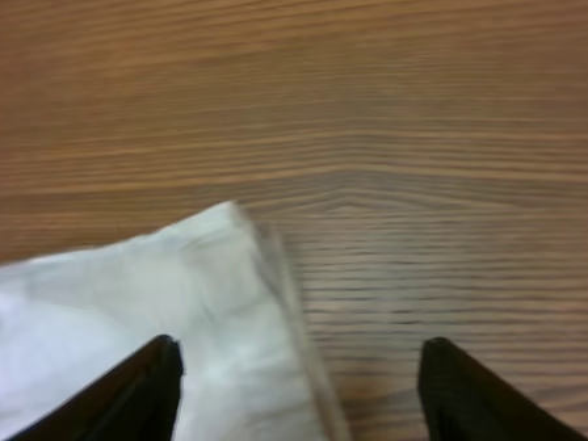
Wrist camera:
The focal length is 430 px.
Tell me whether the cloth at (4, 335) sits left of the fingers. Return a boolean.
true
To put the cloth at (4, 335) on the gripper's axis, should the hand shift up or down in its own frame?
down
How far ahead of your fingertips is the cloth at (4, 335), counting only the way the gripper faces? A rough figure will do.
9cm
